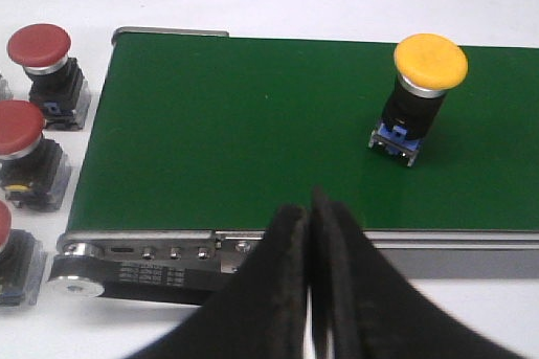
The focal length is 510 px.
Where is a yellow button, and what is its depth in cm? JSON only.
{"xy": [430, 61], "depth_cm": 26.6}
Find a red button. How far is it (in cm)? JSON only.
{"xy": [38, 45], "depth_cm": 34.2}
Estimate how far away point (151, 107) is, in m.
0.33
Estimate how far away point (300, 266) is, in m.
0.09
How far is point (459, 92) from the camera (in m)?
0.36
